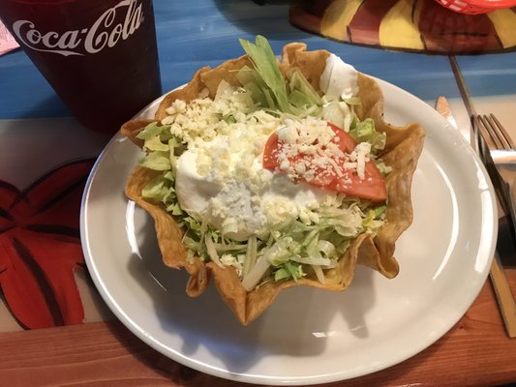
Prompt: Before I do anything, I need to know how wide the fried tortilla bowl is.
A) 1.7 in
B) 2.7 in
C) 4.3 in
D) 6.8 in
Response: D) 6.8 in

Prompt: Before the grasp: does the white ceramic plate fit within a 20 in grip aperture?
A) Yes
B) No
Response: A) Yes

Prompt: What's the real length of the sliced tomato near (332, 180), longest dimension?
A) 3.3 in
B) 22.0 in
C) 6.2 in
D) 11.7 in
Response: A) 3.3 in

